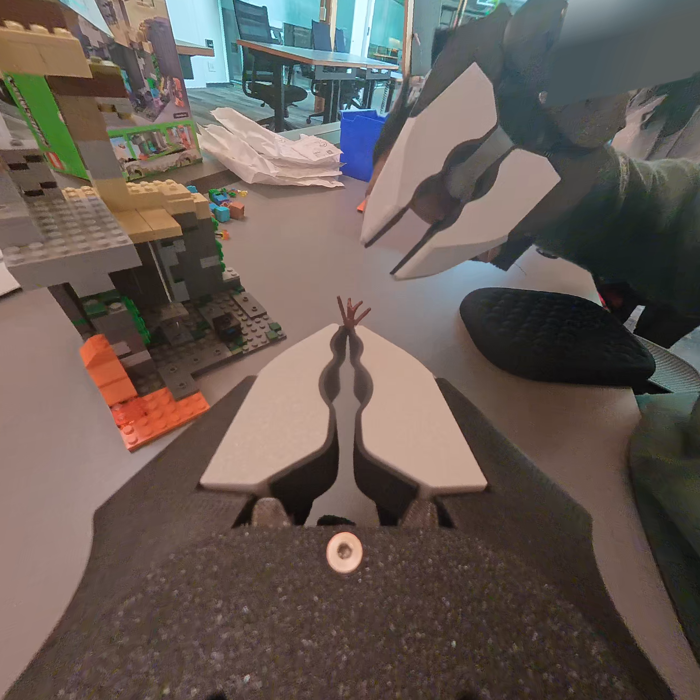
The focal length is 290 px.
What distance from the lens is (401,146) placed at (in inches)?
4.95

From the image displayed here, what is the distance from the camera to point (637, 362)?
0.276 m

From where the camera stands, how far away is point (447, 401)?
0.284ft

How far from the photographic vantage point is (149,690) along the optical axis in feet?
0.118

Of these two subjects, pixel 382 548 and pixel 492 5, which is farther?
pixel 492 5

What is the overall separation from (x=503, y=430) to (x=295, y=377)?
7.69 inches

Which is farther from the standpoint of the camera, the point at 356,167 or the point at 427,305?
the point at 356,167

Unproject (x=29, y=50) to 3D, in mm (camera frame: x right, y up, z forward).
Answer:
(-136, 128, 125)

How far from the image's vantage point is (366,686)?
3.7 cm

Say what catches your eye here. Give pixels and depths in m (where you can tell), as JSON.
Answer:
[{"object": "table", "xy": [303, 257], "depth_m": 0.352}, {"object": "black mesh chair seat", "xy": [553, 337]}, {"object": "blue bin", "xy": [360, 140], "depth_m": 0.541}]

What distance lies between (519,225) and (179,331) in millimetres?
241

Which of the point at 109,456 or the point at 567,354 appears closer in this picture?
the point at 109,456

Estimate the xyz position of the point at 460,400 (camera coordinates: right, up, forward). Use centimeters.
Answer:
(3.3, -1.5, 8.7)

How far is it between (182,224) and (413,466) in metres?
0.224

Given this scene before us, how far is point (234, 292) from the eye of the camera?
0.923ft

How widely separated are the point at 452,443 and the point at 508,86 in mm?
166

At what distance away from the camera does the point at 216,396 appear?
20.8 centimetres

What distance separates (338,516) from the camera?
16.7cm
